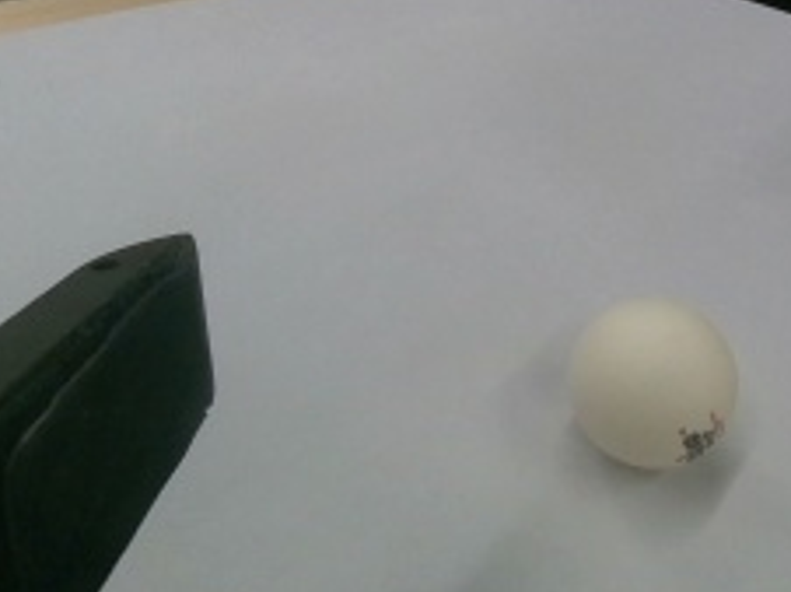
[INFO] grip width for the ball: 38mm
